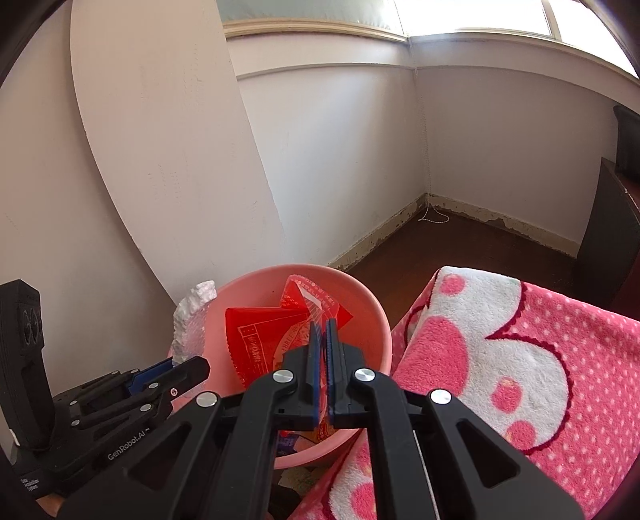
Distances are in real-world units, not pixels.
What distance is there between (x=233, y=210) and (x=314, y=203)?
17.93 inches

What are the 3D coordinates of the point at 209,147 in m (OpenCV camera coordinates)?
(-0.190, -0.197, 0.353)

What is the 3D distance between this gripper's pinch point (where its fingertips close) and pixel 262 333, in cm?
3.5

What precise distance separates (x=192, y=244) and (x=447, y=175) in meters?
1.25

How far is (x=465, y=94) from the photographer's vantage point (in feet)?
2.58

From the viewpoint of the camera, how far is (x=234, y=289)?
0.947ft

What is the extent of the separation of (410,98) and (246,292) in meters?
1.21

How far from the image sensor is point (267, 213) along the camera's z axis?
480 mm

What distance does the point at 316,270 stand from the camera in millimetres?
277

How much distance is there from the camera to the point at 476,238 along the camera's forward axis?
1033 mm

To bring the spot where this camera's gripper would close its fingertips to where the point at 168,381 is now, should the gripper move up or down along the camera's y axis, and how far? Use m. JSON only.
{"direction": "down", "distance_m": 0.036}

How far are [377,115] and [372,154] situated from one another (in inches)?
6.90

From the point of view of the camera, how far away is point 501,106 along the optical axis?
691 millimetres

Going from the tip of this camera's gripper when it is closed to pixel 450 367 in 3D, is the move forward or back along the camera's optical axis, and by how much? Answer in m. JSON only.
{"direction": "forward", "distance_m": 0.043}

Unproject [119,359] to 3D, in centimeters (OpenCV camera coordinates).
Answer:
(-52.1, 24.6, 44.0)

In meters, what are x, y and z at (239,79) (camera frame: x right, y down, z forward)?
(-0.218, -0.492, 0.496)

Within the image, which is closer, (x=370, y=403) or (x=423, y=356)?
(x=370, y=403)

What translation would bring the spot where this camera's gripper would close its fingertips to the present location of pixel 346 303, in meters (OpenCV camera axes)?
(0.025, 0.005, 0.127)

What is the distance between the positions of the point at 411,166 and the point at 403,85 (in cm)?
43.3

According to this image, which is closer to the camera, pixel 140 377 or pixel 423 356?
pixel 140 377

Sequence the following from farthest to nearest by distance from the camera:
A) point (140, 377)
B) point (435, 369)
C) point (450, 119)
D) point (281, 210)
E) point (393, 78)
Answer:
point (450, 119) > point (393, 78) > point (281, 210) > point (435, 369) > point (140, 377)

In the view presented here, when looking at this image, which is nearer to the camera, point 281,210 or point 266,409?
point 266,409

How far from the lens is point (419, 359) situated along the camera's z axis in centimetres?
18.5

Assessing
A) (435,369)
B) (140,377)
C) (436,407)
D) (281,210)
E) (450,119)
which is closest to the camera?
(436,407)

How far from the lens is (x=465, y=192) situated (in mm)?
1120

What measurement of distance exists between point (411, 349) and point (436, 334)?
0.086 ft

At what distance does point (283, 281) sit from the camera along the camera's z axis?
0.30 metres
